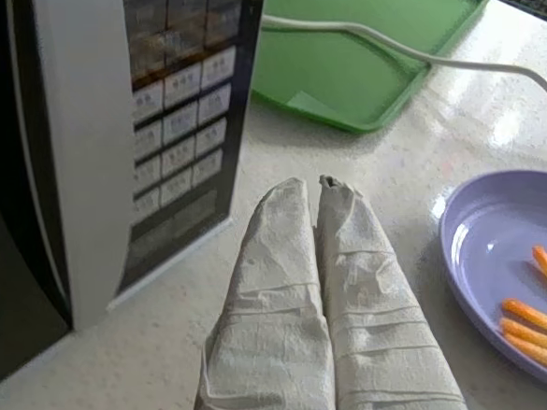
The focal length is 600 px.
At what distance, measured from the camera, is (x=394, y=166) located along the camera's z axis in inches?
18.91

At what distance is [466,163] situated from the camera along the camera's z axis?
1.636 ft

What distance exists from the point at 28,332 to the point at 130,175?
4.80 inches

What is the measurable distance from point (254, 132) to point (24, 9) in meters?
0.316

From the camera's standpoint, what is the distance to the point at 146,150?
0.262 meters

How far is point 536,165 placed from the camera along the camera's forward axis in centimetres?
51.4

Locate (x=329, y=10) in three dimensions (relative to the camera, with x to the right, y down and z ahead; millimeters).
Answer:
(57, -200, 634)

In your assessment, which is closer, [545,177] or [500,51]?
[545,177]

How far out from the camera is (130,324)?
337 mm

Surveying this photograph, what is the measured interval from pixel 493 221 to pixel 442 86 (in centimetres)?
18.0

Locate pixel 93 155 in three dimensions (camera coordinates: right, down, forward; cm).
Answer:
(-6.1, -1.7, 20.2)

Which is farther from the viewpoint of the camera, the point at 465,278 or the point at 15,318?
the point at 465,278

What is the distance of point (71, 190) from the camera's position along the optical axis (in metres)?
0.204

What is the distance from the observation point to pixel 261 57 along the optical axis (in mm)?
546

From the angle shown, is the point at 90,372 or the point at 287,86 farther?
the point at 287,86

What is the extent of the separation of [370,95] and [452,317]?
8.99 inches

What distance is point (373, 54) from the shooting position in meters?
0.587

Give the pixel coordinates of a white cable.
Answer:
(492, 69)

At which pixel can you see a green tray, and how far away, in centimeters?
(362, 19), 63.4 centimeters
